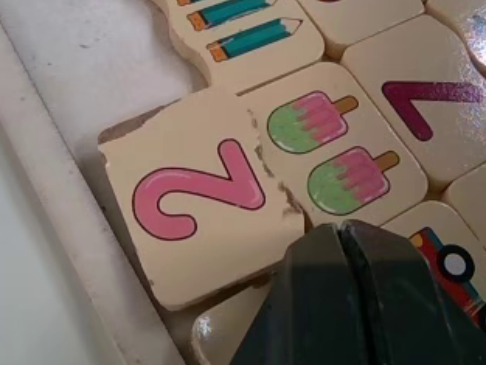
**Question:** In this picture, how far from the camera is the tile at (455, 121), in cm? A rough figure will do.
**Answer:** 13 cm.

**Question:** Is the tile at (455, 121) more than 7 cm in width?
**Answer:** No.

